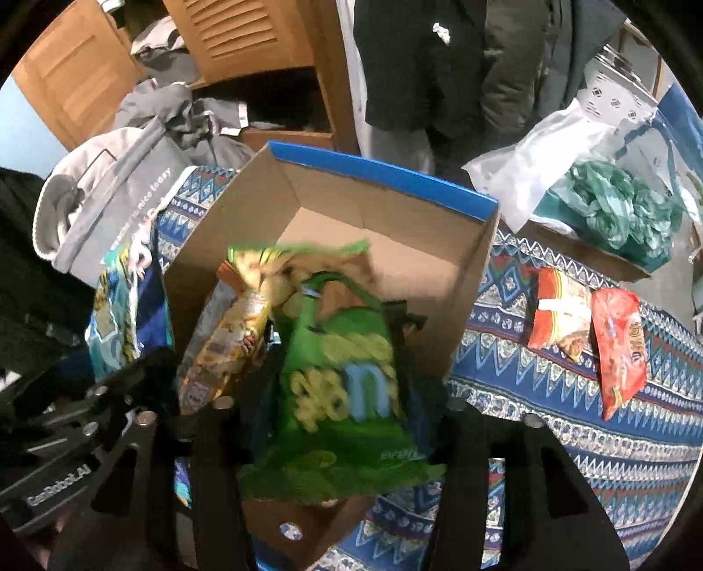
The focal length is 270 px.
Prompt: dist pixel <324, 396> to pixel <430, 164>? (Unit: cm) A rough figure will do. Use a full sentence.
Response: The vector from pixel <324, 396> to pixel <430, 164> has a length of 75 cm.

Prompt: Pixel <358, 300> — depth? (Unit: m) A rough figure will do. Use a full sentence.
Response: The estimated depth of pixel <358, 300> from the camera is 0.12 m.

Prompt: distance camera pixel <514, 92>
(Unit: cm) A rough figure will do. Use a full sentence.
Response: The depth of pixel <514, 92> is 25 cm.

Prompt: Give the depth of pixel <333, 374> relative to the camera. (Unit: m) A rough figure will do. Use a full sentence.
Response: Pixel <333, 374> appears at a camera distance of 0.09 m.

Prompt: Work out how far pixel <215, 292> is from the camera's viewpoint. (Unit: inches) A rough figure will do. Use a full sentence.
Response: Pixel <215, 292> is at a depth of 10 in.

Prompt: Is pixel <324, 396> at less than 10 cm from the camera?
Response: Yes

